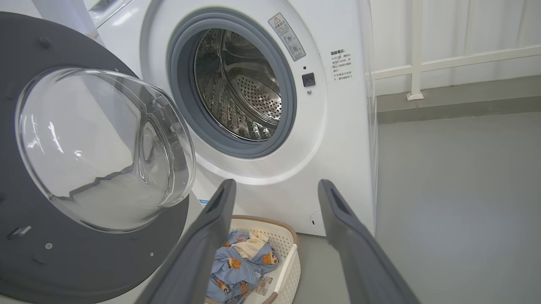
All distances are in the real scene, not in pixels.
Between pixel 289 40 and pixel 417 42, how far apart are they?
77.6 centimetres

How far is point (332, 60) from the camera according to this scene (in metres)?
0.316

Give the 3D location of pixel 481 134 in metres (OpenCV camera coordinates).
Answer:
(0.791, -0.070, 0.742)

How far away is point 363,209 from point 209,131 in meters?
0.411

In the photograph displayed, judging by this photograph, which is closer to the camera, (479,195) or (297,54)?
(297,54)

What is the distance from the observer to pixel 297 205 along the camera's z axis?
0.533m

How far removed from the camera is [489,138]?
711mm

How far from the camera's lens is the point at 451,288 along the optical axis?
1.302 feet

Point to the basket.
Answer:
[291,249]

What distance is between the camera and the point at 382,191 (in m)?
0.657

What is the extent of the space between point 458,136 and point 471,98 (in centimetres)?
21.9

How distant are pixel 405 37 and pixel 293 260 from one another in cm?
99.3

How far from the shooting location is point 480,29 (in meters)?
0.754

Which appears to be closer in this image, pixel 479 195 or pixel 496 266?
pixel 496 266

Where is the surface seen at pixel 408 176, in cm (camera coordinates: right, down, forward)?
(45.8, 7.9, 68.1)

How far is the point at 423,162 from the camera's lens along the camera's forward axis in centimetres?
71.6

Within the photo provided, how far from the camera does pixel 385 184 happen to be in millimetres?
683

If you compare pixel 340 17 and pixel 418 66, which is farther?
pixel 418 66
